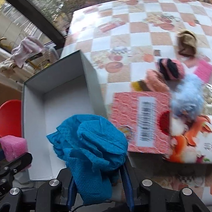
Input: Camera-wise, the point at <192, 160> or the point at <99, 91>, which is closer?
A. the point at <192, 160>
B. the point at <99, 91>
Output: A
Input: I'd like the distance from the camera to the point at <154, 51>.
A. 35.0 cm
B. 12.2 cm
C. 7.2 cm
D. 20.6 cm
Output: A
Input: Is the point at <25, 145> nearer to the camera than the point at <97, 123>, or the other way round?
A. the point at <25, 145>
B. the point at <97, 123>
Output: B
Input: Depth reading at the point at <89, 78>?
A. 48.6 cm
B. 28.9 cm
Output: B
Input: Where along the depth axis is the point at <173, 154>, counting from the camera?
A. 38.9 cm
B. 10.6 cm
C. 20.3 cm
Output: C
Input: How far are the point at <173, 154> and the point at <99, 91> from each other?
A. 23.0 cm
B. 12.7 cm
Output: A
